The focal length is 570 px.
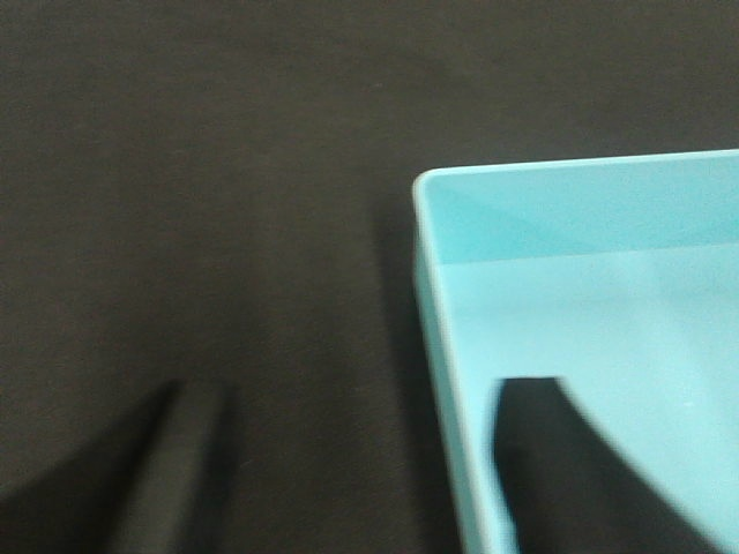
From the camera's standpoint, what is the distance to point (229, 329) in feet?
1.205

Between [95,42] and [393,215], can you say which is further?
[95,42]

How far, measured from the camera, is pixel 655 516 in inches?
2.87

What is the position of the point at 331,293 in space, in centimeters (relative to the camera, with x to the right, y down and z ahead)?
(-1.6, 2.7, 38.2)

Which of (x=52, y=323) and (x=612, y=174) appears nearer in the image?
(x=612, y=174)

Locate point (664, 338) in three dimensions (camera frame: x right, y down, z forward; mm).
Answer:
(202, 56, 378)

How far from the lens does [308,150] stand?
438 millimetres

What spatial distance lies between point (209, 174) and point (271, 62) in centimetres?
12.2

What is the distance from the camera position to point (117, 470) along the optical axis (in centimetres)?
8.1

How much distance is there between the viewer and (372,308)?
37.8cm

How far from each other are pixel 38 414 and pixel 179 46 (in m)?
0.308

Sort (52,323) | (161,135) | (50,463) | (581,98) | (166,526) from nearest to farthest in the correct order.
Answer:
(166,526)
(50,463)
(52,323)
(161,135)
(581,98)

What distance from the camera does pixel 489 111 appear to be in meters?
0.465

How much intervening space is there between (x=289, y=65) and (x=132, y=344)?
260 mm

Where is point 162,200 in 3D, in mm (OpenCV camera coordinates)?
(-139, -39, 411)

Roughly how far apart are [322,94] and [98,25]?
204 mm

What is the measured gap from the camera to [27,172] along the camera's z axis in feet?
1.364

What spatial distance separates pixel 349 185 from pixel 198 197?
11.0 cm

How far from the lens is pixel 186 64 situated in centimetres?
47.4

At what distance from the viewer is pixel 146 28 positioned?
49.0 centimetres

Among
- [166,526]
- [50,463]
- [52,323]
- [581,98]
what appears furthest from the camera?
[581,98]

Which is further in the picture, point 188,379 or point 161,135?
point 161,135

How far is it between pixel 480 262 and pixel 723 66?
308 mm
